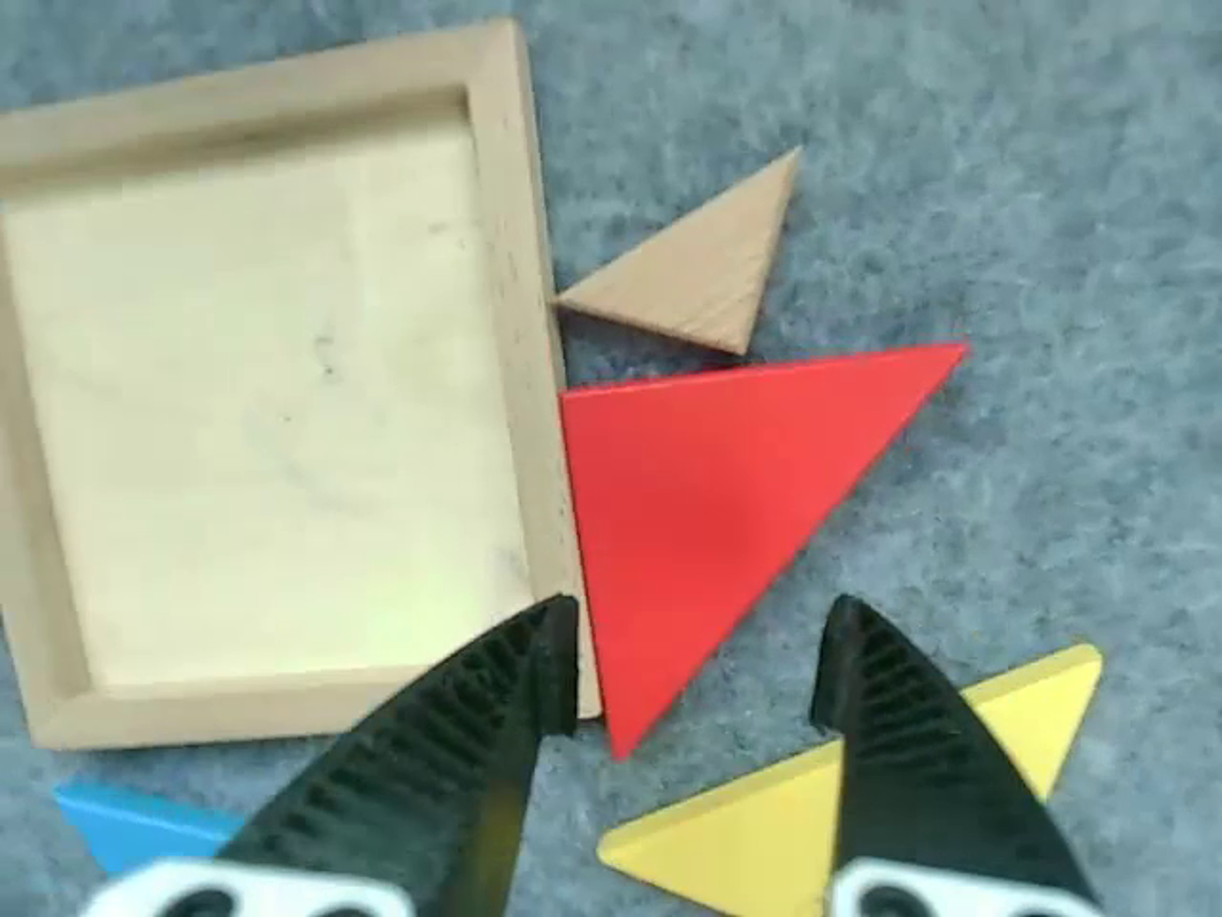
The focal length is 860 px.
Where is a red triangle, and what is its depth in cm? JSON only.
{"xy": [716, 469], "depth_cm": 14.3}
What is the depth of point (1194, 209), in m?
0.132
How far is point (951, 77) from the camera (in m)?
0.137
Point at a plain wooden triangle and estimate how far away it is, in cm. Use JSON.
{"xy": [697, 268], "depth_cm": 14.2}
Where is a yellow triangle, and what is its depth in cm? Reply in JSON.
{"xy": [755, 841], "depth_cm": 15.2}
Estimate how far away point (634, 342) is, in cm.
15.2
